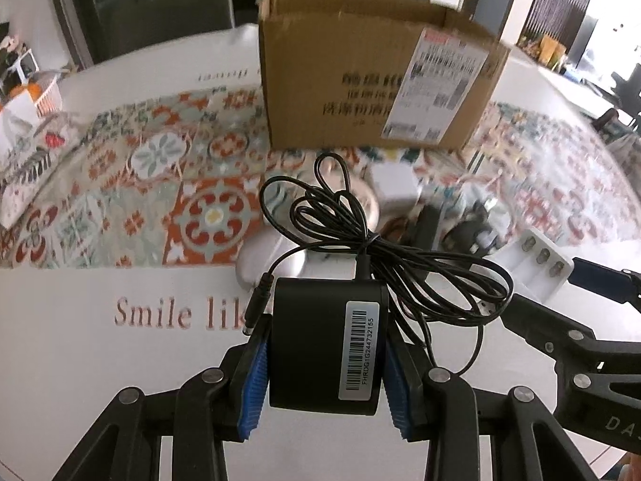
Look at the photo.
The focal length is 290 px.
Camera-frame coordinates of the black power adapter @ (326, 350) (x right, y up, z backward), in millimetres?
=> 1, -36, -98
